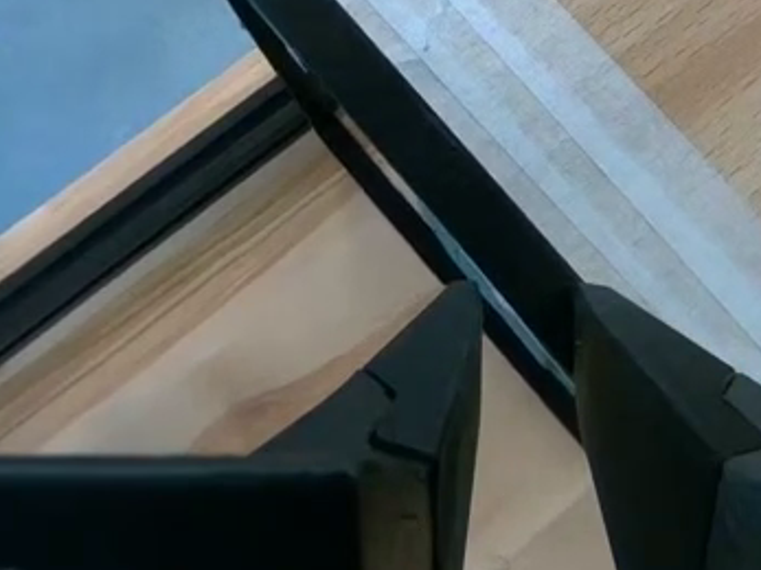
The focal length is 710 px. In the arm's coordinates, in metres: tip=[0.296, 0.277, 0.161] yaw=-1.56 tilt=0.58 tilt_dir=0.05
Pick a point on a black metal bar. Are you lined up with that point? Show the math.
Black metal bar: at (520, 255)
Spot straight below the gripper: (540, 318)
Gap right in the image ≈ -0.003 m
Gap up in the image ≈ 0.009 m
Image right, in the arm's axes = (cos(yaw), sin(yaw)) = (cos(-1.56), sin(-1.56)) = (0.011, -1.000)
Image up, in the arm's axes = (-sin(yaw), cos(yaw)) = (1.000, 0.011)
Move = gap right × image right + gap up × image up = -0.003 × (0.011, -1.000) + 0.009 × (1.000, 0.011) = (0.009, 0.003) m
New position = tip + move = (0.296, 0.277) + (0.009, 0.003) = (0.305, 0.280) m
Length of the move = √(0.009² + 0.003²) = 0.009 m
Lined up (within 0.02 m)? 0.009 < 0.02, so yes
